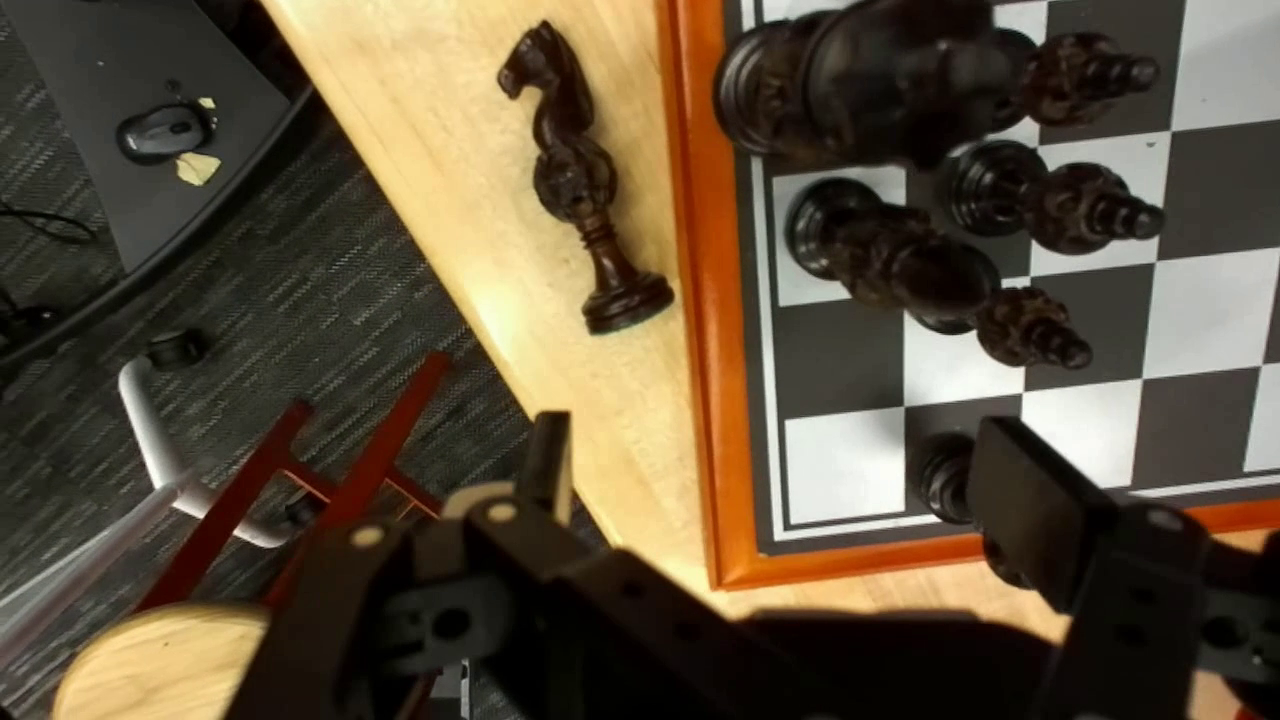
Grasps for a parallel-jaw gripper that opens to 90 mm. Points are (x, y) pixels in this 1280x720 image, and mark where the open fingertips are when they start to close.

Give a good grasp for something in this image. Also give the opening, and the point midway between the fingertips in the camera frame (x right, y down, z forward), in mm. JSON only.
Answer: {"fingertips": [[995, 238], [1127, 155]], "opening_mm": 36, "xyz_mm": [106, -41, 186]}

